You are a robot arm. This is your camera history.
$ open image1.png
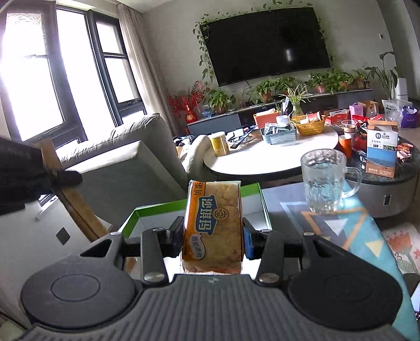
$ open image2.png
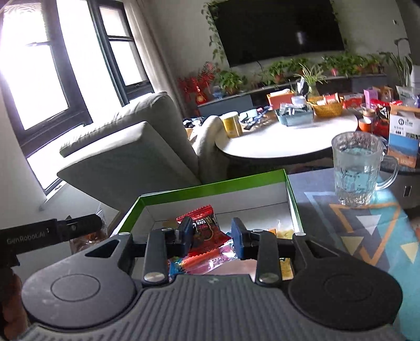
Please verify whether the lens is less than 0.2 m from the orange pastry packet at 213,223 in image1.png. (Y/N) Y
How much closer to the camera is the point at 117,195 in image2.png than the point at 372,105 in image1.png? 0.96 m
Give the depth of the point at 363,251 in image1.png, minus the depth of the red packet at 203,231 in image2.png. 0.08 m
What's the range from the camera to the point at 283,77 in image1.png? 2.17 m
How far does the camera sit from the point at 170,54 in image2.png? 2.21 m
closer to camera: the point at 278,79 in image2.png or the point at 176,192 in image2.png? the point at 176,192 in image2.png
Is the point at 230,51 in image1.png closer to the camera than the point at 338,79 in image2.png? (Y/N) N
